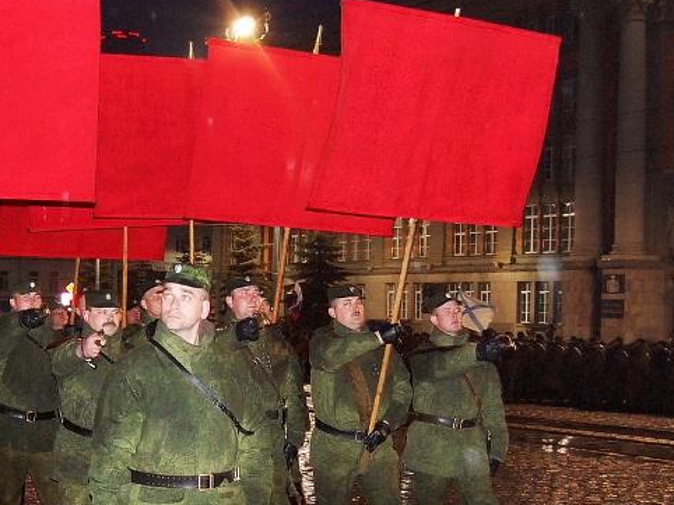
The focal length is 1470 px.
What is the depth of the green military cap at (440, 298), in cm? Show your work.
Edges: (422, 310), (456, 291)
Real size ≈ 24.0 cm
Apparent size = √((456 - 422)² + (310 - 291)²) = 39 px
Depth = focal length · real size / apparent size = 1470 · 24.0 / 39 = 904.6 cm
